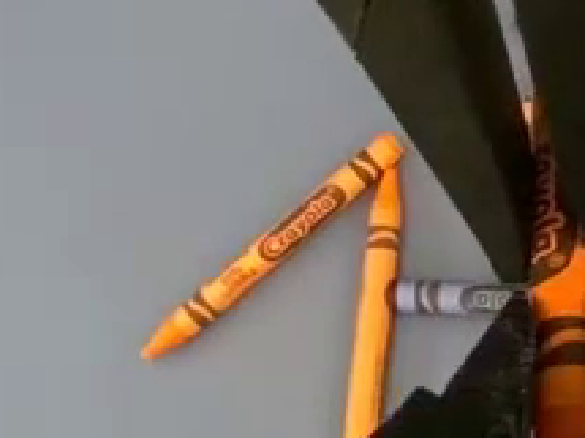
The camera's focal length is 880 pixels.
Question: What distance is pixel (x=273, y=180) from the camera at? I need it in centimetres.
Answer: 26.2 cm

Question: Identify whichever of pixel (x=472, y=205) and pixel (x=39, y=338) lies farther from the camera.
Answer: pixel (x=39, y=338)

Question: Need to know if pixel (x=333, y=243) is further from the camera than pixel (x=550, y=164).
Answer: yes

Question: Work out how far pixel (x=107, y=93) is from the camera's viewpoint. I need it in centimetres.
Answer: 29.6 cm

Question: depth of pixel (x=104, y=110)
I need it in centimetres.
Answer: 29.5 cm

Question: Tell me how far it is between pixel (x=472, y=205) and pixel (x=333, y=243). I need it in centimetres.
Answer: 14.2 cm

